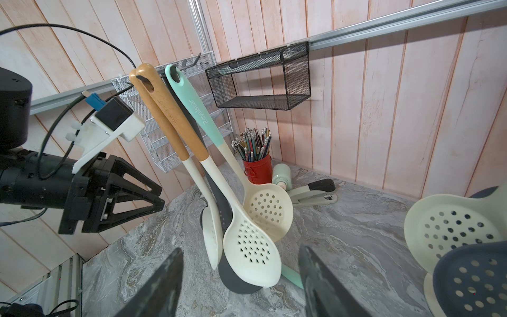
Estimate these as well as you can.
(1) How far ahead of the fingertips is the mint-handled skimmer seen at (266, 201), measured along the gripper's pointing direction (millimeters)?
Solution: 182 mm
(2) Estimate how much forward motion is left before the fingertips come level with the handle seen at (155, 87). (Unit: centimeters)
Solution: 15.2 cm
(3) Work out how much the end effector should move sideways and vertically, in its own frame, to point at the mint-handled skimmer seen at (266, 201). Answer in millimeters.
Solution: 38 mm to the right, 117 mm down
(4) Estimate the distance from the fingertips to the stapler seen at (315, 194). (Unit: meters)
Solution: 0.448 m
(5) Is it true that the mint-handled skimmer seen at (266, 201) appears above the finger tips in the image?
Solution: yes
